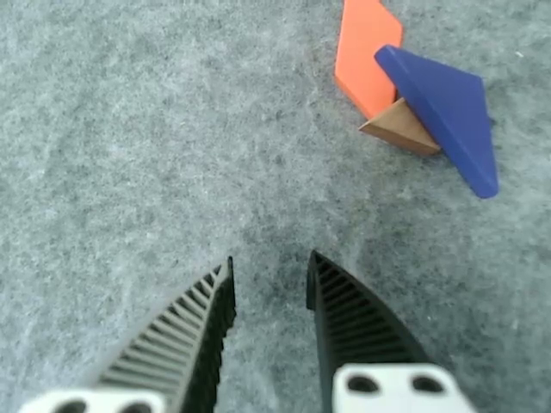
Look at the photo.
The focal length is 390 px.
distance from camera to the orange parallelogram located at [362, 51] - 15.6 cm
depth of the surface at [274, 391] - 14.4 cm
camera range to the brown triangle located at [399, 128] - 14.3 cm
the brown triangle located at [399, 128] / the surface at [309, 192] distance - 4.0 cm
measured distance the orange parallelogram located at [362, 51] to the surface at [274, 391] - 13.4 cm
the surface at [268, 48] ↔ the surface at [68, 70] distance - 8.5 cm
